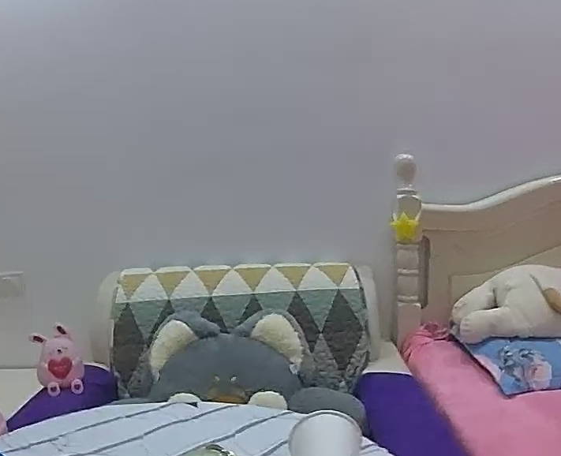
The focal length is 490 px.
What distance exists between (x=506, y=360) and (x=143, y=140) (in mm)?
1114

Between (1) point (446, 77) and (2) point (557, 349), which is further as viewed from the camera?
(1) point (446, 77)

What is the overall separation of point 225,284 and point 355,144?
0.54 metres

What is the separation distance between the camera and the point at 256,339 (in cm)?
110.4

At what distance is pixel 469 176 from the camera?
4.491 feet

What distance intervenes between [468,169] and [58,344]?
47.47 inches

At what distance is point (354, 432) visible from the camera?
421mm

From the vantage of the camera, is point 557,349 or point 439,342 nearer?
point 557,349

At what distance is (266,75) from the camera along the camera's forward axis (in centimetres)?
134.5

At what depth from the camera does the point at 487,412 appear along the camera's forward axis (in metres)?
0.88

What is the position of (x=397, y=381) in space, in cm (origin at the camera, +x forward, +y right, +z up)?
(103.6, 27.0, -32.5)

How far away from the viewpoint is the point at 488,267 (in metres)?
1.36

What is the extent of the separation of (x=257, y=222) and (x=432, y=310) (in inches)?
22.06

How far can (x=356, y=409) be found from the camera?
952 millimetres

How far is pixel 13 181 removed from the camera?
1369mm

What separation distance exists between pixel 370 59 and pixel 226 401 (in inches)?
39.67

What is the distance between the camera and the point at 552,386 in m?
0.96

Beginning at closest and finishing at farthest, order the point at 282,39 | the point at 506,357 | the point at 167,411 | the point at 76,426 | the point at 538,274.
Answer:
the point at 76,426 < the point at 167,411 < the point at 506,357 < the point at 538,274 < the point at 282,39

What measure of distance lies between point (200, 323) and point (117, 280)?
1.044 feet

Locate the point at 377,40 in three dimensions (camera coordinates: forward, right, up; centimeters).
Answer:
(133.6, 29.8, 55.5)

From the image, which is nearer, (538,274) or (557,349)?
(557,349)

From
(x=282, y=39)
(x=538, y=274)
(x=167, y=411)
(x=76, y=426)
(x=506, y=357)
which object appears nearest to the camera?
(x=76, y=426)

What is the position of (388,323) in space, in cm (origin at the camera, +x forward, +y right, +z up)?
(137.4, 31.7, -26.1)
